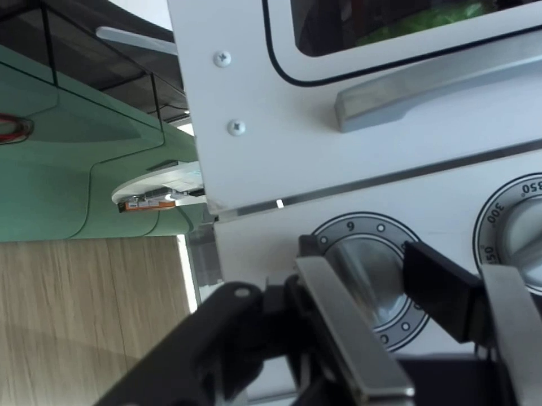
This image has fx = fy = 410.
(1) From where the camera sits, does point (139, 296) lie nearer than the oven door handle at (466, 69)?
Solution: no
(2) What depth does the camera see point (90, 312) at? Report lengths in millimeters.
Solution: Its depth is about 2472 mm.
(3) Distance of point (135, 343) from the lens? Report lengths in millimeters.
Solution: 2743 mm or so.
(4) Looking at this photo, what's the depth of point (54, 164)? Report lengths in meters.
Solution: It's about 2.153 m away.
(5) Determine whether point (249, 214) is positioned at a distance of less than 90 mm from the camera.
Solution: no
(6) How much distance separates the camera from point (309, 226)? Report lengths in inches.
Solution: Point (309, 226) sits about 7.2 in away.
